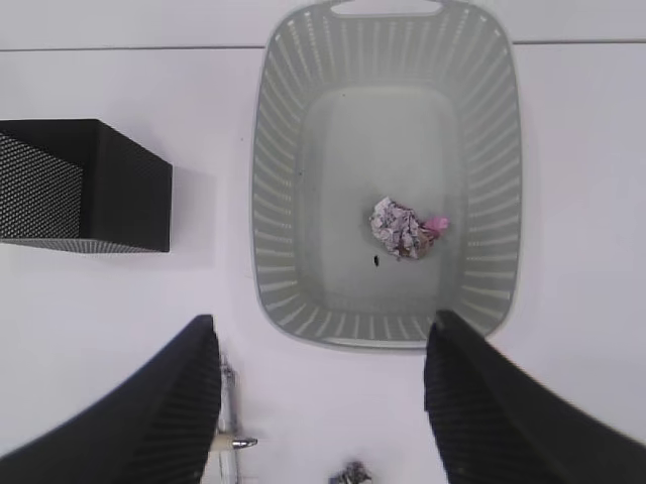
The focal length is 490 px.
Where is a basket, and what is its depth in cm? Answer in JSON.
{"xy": [396, 106], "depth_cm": 38.6}
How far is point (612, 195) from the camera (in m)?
0.367
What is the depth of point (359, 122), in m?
0.387
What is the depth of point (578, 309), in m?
0.358
